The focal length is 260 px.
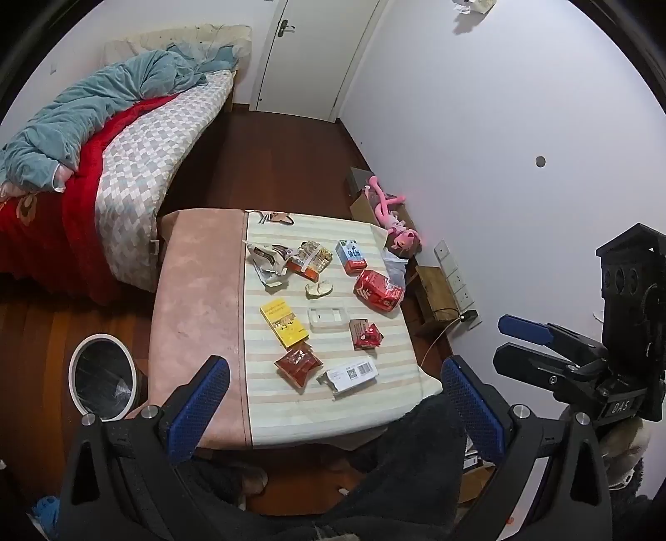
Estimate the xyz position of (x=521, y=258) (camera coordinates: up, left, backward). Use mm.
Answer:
(87, -691, -768)

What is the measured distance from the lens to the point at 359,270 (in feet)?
2.11

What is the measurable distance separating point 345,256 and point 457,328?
73.7 cm

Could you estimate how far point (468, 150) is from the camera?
3.117ft

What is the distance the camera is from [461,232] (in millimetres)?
1048

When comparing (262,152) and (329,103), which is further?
(329,103)

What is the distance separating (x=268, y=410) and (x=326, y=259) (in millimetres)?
371

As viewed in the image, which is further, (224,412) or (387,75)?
(387,75)

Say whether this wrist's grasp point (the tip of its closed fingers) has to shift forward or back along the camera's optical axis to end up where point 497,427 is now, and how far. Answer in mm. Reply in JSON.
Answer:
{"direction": "back", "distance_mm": 69}

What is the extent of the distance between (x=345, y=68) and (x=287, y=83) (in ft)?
1.89

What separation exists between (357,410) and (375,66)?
2.35 metres

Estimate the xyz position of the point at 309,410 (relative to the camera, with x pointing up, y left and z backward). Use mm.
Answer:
(-233, 48, -423)

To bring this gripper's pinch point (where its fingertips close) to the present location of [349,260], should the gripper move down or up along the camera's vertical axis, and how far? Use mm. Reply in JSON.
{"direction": "up", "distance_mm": 88}

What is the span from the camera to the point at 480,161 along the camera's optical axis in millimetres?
900

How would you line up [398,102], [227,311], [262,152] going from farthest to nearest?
[262,152], [398,102], [227,311]

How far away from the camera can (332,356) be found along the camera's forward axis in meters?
0.50

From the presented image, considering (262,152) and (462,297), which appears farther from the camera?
(262,152)

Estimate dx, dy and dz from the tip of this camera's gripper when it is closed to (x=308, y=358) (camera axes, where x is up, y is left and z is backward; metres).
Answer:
(-0.104, 0.049, -0.317)

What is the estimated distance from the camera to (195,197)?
3.845 feet

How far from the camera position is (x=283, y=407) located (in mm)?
412

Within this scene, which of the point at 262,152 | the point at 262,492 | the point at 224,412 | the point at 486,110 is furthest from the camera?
the point at 262,152

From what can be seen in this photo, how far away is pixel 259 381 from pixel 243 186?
123.1 cm

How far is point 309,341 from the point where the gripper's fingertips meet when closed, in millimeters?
387

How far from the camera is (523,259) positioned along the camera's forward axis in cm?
76.3

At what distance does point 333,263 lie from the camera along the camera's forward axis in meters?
0.64

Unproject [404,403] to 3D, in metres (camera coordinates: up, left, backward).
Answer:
(-0.257, -0.145, -0.486)

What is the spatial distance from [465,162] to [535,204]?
420 millimetres
